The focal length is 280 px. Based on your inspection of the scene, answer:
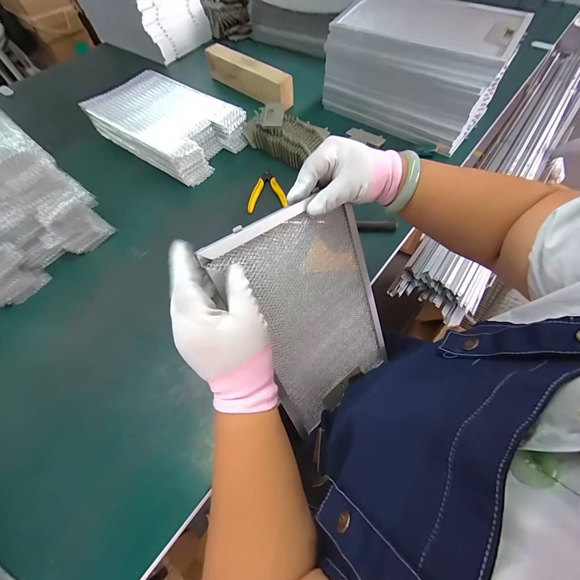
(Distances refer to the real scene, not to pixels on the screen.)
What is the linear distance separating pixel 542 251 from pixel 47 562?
623mm

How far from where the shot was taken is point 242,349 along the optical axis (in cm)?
22.6

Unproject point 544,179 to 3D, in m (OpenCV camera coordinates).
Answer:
(0.787, -0.337, 0.827)

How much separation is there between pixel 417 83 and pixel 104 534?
0.869 m

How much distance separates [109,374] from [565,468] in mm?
540

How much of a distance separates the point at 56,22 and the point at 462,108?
7.347ft

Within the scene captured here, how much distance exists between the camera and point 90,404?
42.6 cm

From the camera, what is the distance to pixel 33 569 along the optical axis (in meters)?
0.318

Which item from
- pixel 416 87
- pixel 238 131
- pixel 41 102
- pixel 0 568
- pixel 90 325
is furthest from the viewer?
pixel 41 102

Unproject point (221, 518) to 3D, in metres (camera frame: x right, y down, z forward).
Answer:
(-0.052, 0.177, 0.210)

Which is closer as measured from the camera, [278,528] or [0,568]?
[278,528]

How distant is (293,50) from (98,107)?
1.941 ft

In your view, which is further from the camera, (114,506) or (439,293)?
(439,293)

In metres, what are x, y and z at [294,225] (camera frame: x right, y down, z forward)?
(0.006, -0.071, 0.309)

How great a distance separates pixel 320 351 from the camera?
39.9cm

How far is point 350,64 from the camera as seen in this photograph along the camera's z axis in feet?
1.933

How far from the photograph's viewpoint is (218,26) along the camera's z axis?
89.5 cm

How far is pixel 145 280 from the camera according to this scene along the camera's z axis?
0.507 m

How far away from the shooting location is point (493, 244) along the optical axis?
13.50 inches

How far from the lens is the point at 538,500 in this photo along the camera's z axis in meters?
0.134

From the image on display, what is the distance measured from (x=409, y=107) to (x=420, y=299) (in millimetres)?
412

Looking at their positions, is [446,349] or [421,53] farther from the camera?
[421,53]

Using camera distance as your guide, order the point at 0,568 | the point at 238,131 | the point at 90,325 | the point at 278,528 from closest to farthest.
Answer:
the point at 278,528, the point at 0,568, the point at 90,325, the point at 238,131
